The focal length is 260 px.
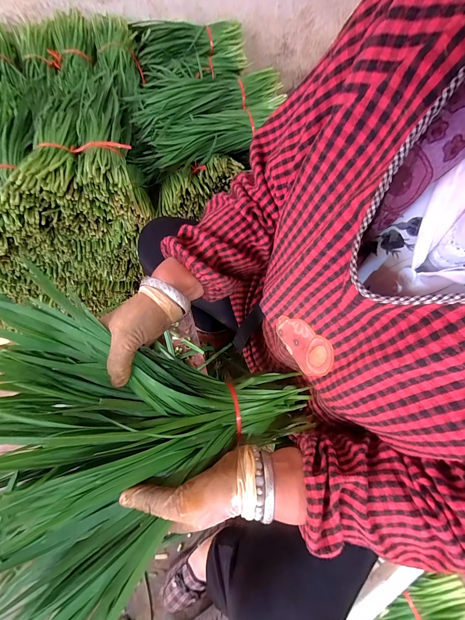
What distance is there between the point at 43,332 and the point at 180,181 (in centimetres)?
45.0

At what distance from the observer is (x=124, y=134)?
59.9 centimetres

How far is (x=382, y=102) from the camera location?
159 millimetres

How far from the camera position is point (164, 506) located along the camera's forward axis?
239 mm

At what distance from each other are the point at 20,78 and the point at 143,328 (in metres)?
0.755

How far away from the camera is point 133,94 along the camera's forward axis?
615mm

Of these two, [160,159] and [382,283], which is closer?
[382,283]

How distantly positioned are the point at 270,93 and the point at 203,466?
82.9 cm

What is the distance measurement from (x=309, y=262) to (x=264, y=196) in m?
0.134

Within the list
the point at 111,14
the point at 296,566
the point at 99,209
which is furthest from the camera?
the point at 111,14

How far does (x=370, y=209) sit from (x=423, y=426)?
154 millimetres

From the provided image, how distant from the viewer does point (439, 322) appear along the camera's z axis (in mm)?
154

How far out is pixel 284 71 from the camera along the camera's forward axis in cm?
91.2

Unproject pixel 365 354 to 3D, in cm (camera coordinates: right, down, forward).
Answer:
(10.8, 3.6, 21.3)

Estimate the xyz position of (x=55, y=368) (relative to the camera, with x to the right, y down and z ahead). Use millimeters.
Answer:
(-177, 59, 260)

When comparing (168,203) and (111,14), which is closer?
(168,203)

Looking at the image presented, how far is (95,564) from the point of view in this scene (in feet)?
0.734

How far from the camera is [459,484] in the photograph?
0.210 m

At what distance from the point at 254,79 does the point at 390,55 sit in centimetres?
66.3

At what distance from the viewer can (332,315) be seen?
0.808ft

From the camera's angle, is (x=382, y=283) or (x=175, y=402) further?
(x=175, y=402)

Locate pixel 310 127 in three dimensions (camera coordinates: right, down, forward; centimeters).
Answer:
(6.8, -15.9, 22.6)

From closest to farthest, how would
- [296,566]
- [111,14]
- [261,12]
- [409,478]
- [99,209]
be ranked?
[409,478] < [296,566] < [99,209] < [111,14] < [261,12]
